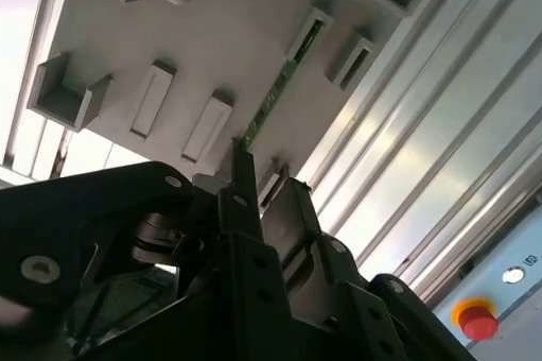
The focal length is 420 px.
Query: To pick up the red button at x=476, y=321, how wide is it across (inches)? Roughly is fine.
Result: approximately 1 inch
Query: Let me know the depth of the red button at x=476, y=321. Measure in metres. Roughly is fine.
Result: approximately 0.35 metres
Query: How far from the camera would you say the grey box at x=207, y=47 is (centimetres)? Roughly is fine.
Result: approximately 29 centimetres
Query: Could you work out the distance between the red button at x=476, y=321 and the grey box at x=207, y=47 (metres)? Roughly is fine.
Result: approximately 0.31 metres
